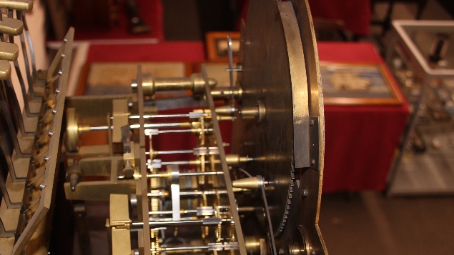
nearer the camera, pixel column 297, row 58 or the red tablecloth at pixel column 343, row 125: Pixel column 297, row 58
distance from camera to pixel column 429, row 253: 2.9 meters
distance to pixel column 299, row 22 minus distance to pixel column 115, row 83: -1.4 meters
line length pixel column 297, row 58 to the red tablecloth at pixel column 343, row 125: 1.6 meters
